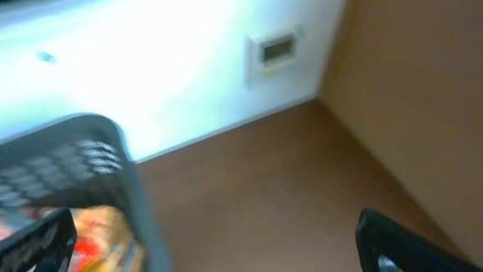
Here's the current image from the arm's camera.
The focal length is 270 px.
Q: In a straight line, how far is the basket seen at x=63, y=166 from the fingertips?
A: 0.412 m
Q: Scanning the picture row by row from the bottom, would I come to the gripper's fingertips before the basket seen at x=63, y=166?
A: yes
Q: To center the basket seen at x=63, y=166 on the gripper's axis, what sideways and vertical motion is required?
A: left: 0.247 m, down: 0.168 m
